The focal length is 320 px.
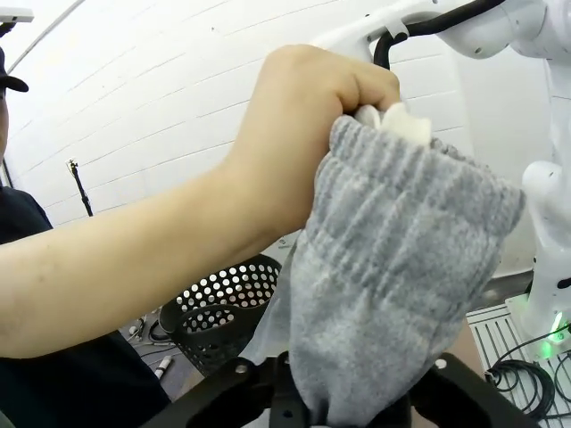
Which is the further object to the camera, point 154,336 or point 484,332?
point 154,336

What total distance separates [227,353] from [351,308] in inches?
17.42

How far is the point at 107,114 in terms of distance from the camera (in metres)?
1.862

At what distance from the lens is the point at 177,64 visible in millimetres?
1675

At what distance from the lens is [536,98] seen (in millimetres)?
1305

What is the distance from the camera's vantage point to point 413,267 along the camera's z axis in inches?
2.85

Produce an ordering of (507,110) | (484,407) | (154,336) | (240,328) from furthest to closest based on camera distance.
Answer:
1. (154,336)
2. (507,110)
3. (240,328)
4. (484,407)

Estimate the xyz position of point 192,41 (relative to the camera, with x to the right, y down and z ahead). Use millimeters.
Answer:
(-534, -1022, 1618)

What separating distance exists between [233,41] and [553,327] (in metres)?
1.852

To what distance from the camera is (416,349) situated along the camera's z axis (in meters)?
0.074

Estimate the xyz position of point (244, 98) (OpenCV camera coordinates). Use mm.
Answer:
(-222, -651, 1661)

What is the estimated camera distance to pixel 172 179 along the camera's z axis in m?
1.908

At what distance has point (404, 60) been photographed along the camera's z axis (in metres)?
1.466

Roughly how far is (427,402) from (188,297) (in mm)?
587

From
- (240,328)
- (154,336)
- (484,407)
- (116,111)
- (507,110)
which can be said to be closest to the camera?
(484,407)

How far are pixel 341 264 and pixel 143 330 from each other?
108.45 inches

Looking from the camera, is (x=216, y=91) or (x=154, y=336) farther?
(x=154, y=336)

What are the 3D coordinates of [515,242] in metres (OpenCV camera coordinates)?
(1.413, 0.149, 1.629)

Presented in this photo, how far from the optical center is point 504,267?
1688 mm

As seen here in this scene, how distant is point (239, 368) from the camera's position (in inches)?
3.95

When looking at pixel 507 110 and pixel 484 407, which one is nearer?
pixel 484 407

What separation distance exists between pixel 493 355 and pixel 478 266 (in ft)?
2.404

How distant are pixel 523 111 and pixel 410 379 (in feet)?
6.274
